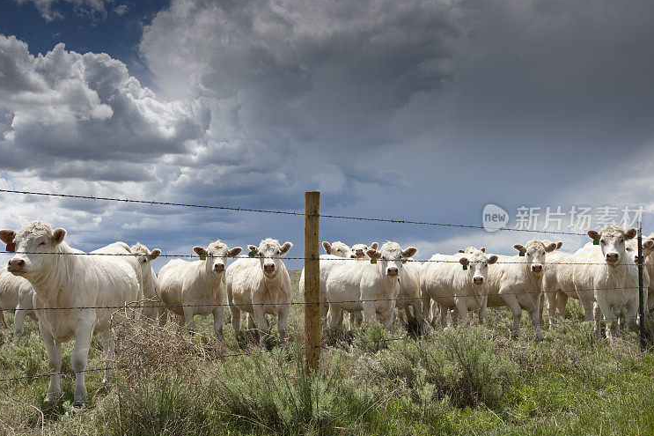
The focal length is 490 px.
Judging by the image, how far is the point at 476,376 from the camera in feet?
21.6

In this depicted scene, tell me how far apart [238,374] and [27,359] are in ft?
16.1

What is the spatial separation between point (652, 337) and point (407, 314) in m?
6.86

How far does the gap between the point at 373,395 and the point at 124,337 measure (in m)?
2.91

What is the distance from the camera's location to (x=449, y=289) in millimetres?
13837

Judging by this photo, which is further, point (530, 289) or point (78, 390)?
point (530, 289)

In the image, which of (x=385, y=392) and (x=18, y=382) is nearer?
(x=385, y=392)

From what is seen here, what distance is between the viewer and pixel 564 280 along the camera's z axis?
14.2m

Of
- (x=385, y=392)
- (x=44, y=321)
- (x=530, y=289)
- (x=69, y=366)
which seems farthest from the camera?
(x=530, y=289)

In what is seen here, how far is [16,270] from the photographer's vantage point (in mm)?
6367

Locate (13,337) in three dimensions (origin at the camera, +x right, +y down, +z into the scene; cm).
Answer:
(-746, 286, 1163)

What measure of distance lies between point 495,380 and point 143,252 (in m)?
9.61

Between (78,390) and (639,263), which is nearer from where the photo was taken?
(78,390)

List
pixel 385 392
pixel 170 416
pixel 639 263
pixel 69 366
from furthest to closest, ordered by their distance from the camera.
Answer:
1. pixel 639 263
2. pixel 69 366
3. pixel 385 392
4. pixel 170 416

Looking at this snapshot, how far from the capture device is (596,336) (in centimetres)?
1055

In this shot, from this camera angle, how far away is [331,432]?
5.08 meters

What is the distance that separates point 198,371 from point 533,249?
10246 mm

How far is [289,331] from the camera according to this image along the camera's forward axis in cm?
1168

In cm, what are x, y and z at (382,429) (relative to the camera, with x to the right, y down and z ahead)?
(61, 233, 538)

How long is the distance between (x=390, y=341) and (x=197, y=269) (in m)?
6.86

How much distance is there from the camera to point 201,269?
507 inches

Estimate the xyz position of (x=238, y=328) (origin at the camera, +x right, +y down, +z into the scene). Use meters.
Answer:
(-2.55, 3.19, 14.05)

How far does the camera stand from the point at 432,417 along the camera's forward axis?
568 cm
